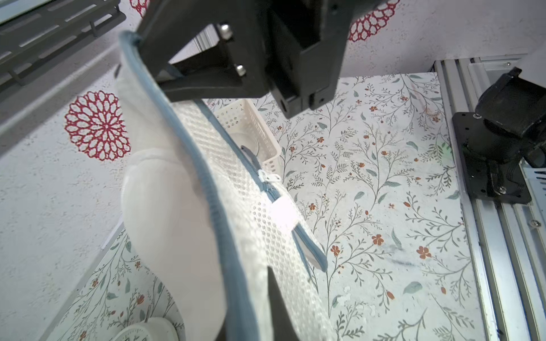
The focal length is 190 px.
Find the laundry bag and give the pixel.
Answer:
(236,192)

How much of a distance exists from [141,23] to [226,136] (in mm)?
66

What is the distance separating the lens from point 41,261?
0.424 meters

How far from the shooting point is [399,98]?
19.98 inches

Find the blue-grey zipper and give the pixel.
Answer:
(203, 180)

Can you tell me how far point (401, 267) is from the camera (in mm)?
306

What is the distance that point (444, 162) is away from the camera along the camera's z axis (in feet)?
1.253

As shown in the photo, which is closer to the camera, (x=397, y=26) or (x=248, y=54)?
(x=248, y=54)

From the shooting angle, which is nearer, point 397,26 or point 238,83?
point 238,83

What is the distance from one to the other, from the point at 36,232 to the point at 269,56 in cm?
60.8

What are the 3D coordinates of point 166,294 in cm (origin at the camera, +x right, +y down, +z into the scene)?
(-18.2, 23.2, 37.6)

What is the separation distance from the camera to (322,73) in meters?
0.099

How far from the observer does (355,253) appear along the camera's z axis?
0.333 metres

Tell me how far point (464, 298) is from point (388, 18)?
58.9 centimetres

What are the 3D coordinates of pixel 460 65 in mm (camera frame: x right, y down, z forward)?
(537, -259, 509)

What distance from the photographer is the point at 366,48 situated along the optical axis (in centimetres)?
56.3

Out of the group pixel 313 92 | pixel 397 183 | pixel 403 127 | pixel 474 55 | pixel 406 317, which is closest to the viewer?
pixel 313 92

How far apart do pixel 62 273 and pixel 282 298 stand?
645 mm

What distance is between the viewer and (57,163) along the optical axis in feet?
1.407
